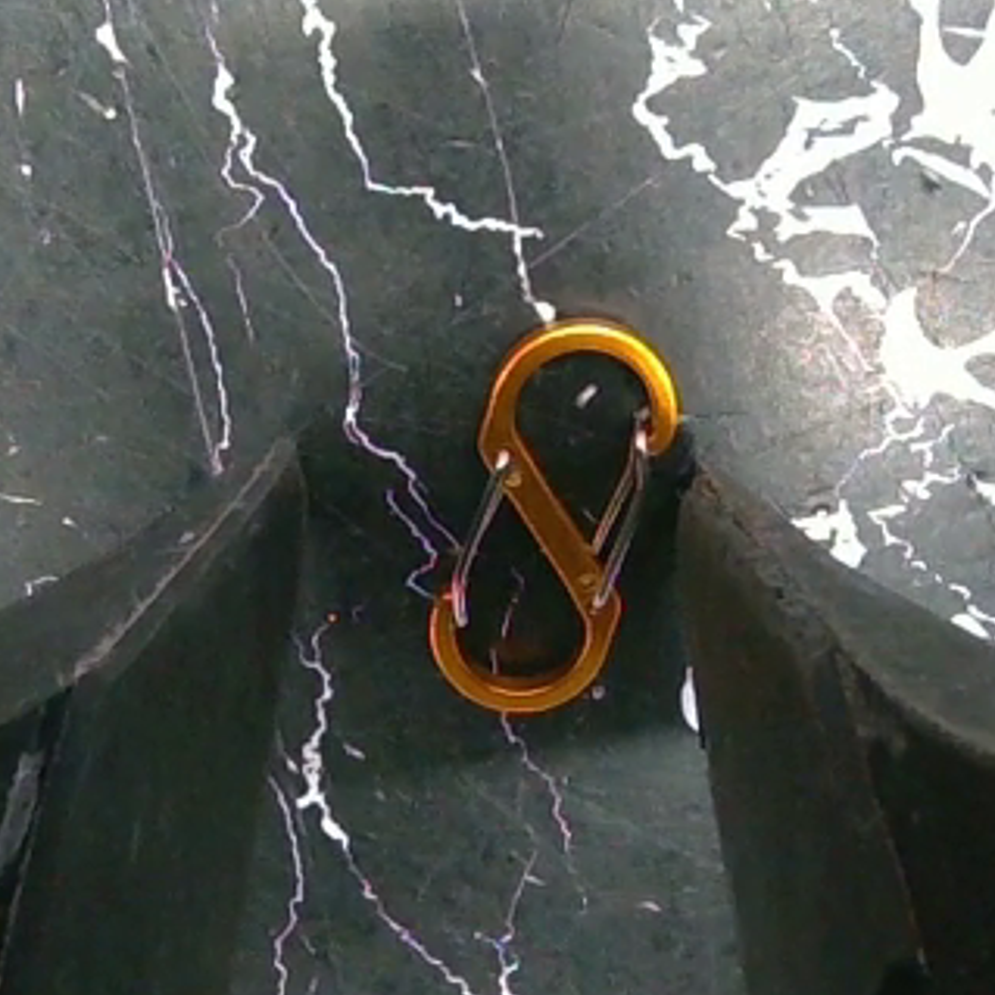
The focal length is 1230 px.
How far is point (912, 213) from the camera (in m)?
0.143
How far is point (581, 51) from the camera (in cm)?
13.9
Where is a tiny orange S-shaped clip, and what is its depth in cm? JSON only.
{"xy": [572, 338], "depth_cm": 14.3}
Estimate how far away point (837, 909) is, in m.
0.077
